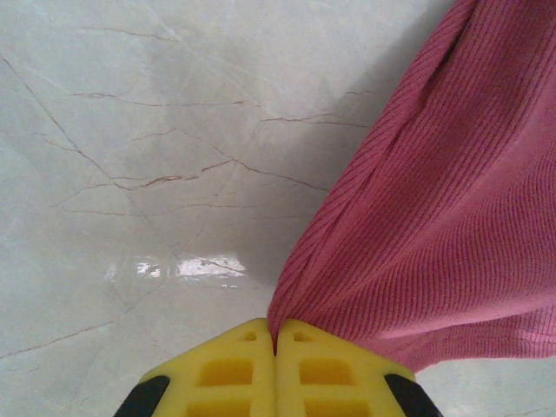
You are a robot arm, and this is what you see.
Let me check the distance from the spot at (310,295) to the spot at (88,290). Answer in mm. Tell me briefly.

73 millimeters

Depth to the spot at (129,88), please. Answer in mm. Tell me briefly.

Estimated at 94 millimeters.

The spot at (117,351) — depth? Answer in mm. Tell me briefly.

Roughly 122 millimeters from the viewpoint.

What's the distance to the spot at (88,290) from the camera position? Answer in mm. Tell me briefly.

The camera is 112 millimeters from the spot at (88,290).

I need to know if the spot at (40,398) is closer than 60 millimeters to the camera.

No.

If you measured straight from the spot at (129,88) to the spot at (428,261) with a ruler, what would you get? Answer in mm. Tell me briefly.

Roughly 110 millimeters in a straight line.

